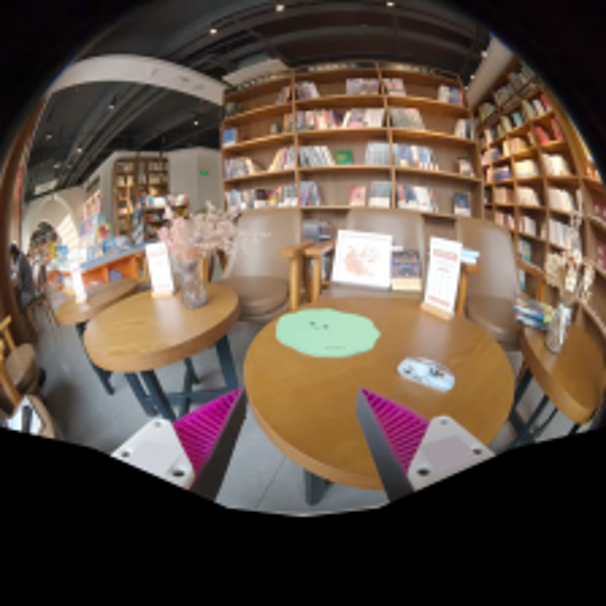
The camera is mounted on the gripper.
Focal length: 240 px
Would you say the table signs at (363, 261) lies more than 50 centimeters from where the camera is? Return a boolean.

true

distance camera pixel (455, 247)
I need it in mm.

about 531 millimeters

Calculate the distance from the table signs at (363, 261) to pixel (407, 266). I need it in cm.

about 23.0 centimeters

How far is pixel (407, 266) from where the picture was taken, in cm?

about 111.6 centimeters

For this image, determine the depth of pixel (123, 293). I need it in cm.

about 88.3 centimeters

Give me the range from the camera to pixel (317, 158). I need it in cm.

about 190.6 centimeters

